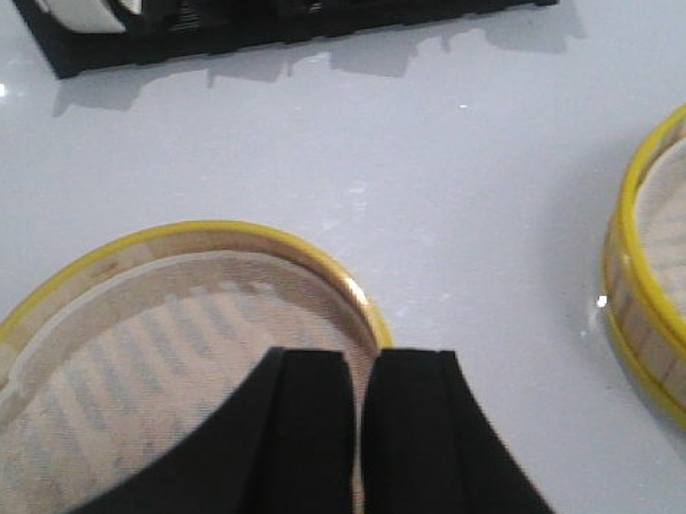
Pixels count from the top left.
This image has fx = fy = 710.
farther-by the point at column 39, row 201 vs the point at column 129, row 436:
12.6 centimeters
camera-nearest of the point at column 244, row 244 and the point at column 403, row 145:
the point at column 244, row 244
direct distance the point at column 244, row 244–the point at column 237, row 305:
3.6 centimeters
the point at column 488, row 91 z distance from camera:
49.9 centimeters
measured distance the point at column 488, row 91 to the point at column 129, row 436:
32.5 centimeters
distance from camera to the point at column 301, row 308:
39.8 centimeters
